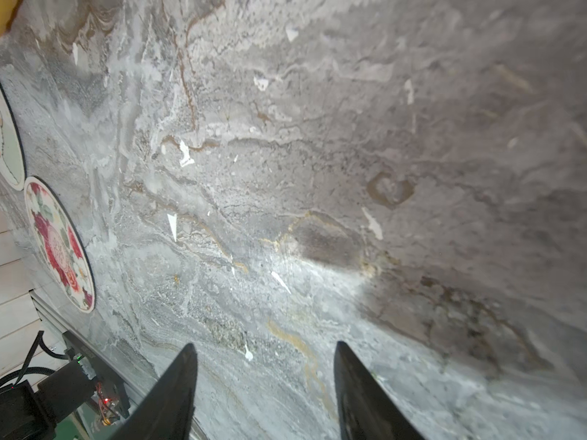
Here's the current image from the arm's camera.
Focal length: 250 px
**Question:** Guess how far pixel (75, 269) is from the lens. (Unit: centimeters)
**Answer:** About 28.4 cm

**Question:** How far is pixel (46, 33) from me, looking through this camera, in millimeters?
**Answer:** About 165 mm

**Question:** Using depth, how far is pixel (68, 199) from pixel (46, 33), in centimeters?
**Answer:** About 14.3 cm

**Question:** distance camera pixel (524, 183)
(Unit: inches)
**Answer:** About 2.9 in

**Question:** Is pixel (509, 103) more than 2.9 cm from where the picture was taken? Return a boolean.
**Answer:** True

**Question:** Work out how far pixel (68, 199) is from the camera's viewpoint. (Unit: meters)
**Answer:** About 0.238 m

